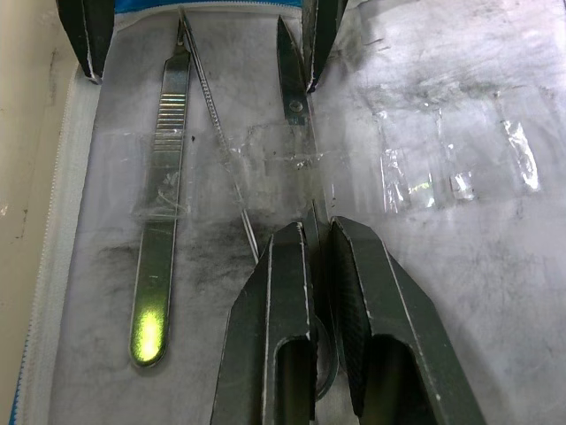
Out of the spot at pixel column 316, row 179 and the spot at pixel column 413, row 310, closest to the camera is the spot at pixel column 413, row 310.
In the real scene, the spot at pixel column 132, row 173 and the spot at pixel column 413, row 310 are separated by 8.9 centimetres, point to point.
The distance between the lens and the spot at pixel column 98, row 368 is 8.6 centimetres.
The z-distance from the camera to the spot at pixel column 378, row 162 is 10.5 centimetres.
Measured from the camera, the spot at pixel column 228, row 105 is 11.9 centimetres away.
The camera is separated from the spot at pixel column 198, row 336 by 8.9 centimetres.
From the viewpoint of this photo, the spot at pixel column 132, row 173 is 10.9 centimetres away.
